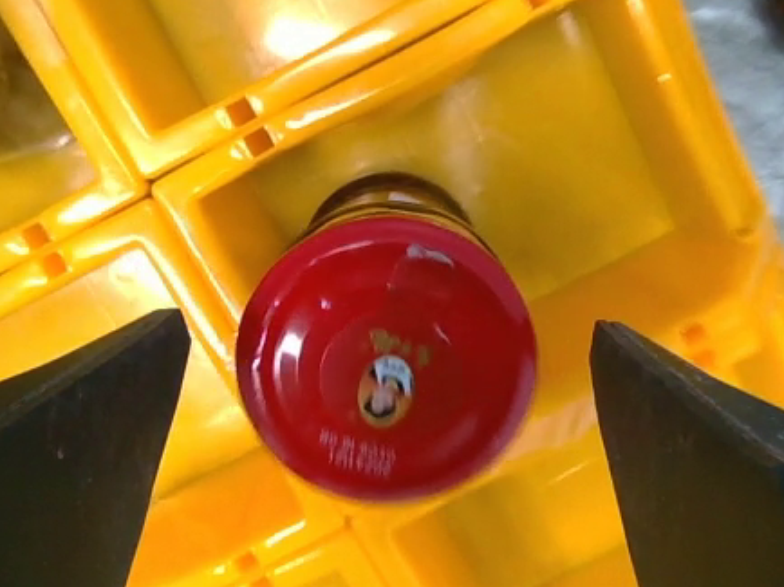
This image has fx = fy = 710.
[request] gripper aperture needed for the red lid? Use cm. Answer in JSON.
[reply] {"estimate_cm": 6.4}
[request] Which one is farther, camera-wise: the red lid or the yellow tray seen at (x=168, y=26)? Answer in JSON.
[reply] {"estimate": "yellow tray"}
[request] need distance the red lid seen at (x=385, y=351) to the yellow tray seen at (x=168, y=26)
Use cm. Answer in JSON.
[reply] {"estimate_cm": 17.7}
